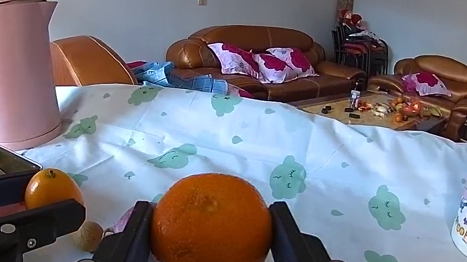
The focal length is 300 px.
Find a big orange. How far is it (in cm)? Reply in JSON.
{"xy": [211, 221], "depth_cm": 9.7}
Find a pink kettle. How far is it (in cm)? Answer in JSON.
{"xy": [14, 99], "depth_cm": 37.3}
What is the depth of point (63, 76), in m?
1.352
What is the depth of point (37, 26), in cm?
37.1
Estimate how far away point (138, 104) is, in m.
0.460
